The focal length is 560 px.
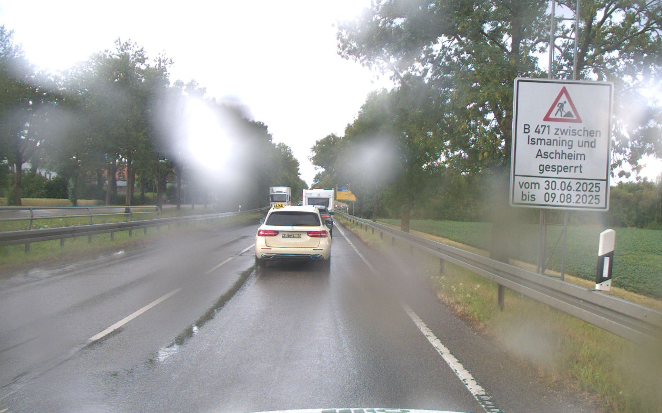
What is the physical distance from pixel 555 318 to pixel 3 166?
45699 millimetres

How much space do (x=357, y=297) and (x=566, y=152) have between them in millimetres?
5288

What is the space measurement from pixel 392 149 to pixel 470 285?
22.5 m

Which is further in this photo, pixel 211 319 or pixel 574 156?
pixel 574 156

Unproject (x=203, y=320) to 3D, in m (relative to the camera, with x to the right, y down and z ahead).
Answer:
(-1.74, 1.46, 7.29)

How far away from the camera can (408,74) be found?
16169mm

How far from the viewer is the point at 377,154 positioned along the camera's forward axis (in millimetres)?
34511

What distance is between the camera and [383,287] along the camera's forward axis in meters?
10.2

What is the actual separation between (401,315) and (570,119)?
6061mm

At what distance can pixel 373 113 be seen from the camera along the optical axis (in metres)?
33.5

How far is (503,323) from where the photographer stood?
22.8 ft

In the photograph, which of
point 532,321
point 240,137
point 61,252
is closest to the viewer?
point 532,321

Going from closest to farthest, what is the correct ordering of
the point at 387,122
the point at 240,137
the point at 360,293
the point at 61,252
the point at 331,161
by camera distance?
the point at 360,293
the point at 61,252
the point at 387,122
the point at 240,137
the point at 331,161

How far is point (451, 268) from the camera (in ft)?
44.4

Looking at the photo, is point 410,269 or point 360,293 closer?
point 360,293

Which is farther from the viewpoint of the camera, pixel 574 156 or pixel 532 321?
pixel 574 156

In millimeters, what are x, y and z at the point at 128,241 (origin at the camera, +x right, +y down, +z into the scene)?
(-7483, 1305, 20051)

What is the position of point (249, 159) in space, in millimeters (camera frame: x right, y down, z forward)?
(-10089, -4851, 64420)

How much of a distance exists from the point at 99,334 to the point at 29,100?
46.0 m

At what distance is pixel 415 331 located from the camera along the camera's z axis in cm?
661

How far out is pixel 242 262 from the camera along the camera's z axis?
48.1 ft

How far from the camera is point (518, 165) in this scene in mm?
11212

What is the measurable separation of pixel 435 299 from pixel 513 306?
1369mm
